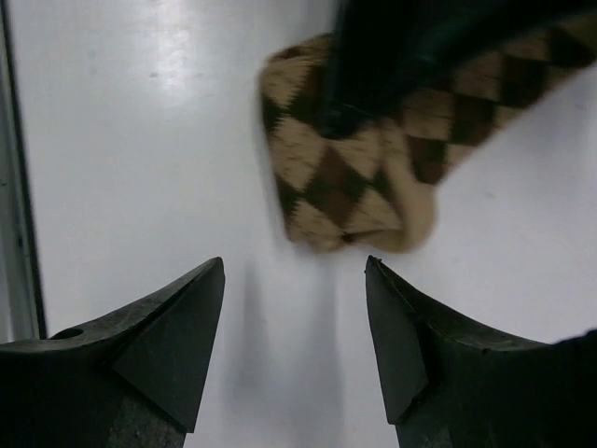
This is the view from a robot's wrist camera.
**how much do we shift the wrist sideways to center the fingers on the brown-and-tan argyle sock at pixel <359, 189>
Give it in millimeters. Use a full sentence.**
Measured left/right from the fingertips, the brown-and-tan argyle sock at pixel <359, 189> sits 29 mm to the right.

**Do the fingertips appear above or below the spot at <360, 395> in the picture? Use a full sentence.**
In the picture, the fingertips are above the spot at <360, 395>.

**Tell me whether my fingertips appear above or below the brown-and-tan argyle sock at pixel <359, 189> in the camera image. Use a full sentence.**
In the camera image, the fingertips are below the brown-and-tan argyle sock at pixel <359, 189>.

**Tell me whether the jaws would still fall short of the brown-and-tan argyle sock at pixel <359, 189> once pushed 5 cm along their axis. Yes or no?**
No.

